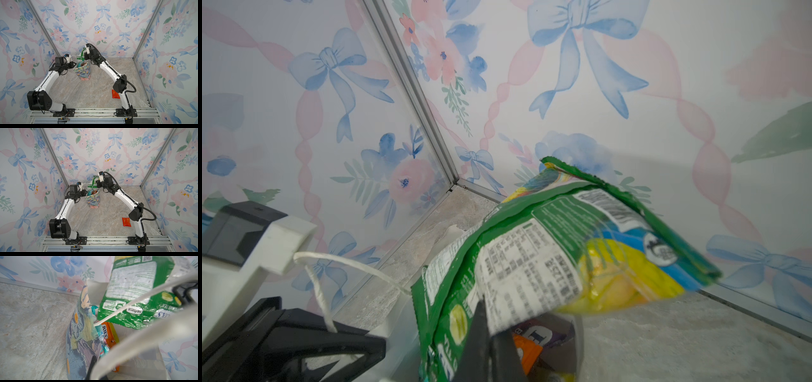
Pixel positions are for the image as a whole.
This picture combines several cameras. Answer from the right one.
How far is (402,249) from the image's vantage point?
22.12 inches

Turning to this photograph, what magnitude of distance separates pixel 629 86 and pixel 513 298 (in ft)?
0.995

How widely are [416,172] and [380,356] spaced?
50.7 centimetres

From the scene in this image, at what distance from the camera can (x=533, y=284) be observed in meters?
0.086

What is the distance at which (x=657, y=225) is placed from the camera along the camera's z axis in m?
0.090

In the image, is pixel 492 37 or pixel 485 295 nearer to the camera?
pixel 485 295

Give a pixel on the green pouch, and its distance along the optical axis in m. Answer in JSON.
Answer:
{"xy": [532, 264], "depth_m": 0.092}

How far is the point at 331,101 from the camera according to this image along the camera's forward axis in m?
0.433

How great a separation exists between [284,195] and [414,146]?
29.3 cm

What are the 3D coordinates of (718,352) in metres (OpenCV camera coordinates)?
(0.323, 0.213, 0.303)

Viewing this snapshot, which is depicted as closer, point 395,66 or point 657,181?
point 657,181

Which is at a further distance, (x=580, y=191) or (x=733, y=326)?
(x=733, y=326)

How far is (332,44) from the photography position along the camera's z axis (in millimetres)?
412

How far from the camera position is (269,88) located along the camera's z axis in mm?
361

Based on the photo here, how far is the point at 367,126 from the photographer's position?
1.638 ft

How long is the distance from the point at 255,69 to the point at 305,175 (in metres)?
0.178

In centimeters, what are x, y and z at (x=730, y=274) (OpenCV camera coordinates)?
(38.8, 12.5, 34.6)

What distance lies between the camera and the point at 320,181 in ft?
1.491
